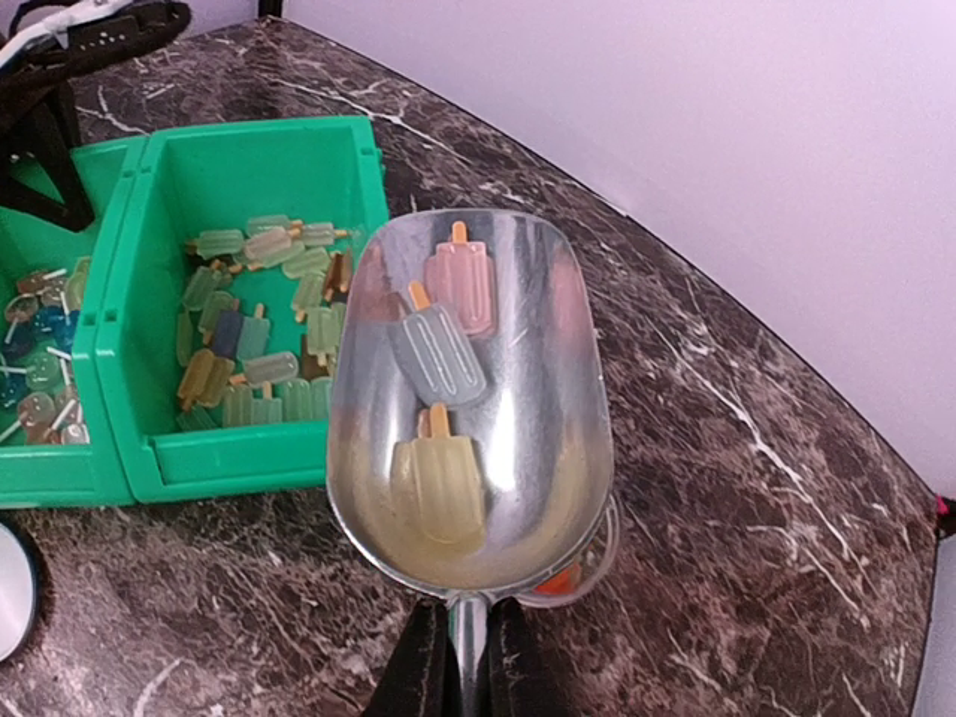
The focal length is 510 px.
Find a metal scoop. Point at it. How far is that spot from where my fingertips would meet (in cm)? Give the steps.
Where the fingertips would meet: pixel (465, 619), depth ≈ 9.4 cm
Metal scoop: pixel (535, 426), depth ≈ 10.1 cm
Forward = object depth − fingertip depth = 10.1 − 9.4 = 0.7 cm
Right of the fingertips ≈ 1.4 cm
Down from the fingertips ≈ -3.9 cm
Total distance = √(forward² + right² + down²) = √(0.7² + 1.4² + (-3.9)²) = 4.2 cm
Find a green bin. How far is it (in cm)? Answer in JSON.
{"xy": [314, 171], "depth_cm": 26.2}
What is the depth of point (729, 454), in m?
0.36
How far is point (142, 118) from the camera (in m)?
0.42
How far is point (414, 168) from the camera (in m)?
0.46
